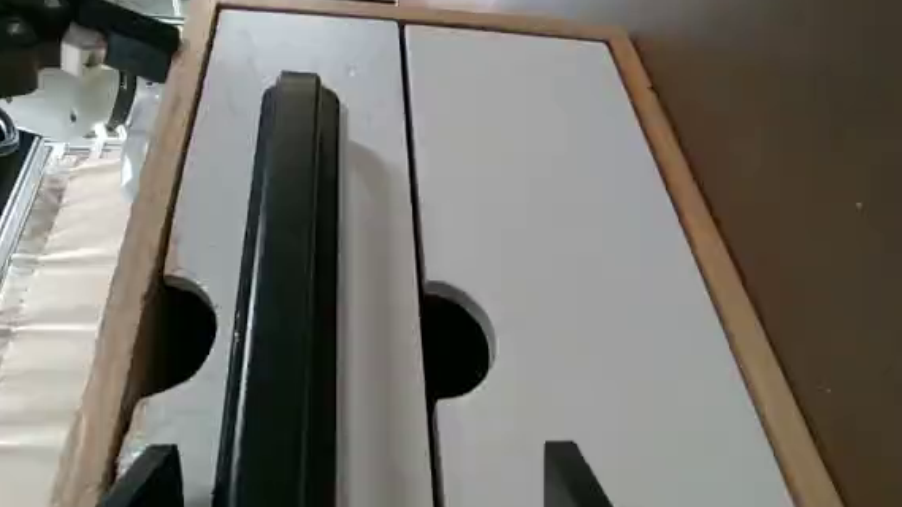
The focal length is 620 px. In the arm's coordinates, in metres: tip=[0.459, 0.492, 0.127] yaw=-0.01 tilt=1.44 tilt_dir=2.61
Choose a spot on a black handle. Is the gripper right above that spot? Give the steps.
Black handle: at (271, 339)
Going straight down, the gripper lands at: (841, 446)
Offset right in the picture ≈ 0.017 m (as if seen from straight overhead; perspective puts the point's pixel left of the landing spot)
Offset up in the picture ≈ 0.022 m
Picture right, in the arm's axes = (cos(yaw), sin(yaw)) = (cos(-0.01), sin(-0.01)) = (1.000, -0.010)
Picture up, in the arm's axes = (-sin(yaw), cos(yaw)) = (0.010, 1.000)
Move = offset right * picture right + offset up * picture up = 0.017 * (1.000, -0.010) + 0.022 * (0.010, 1.000) = (0.017, 0.022) m
New position = tip + move = (0.459, 0.492) + (0.017, 0.022) = (0.476, 0.514) m
Length of the move = sqrt(0.017^2 + 0.022^2) = 0.028 m
Lined up (within 0.02 m)? 0.028 >= 0.02, so no
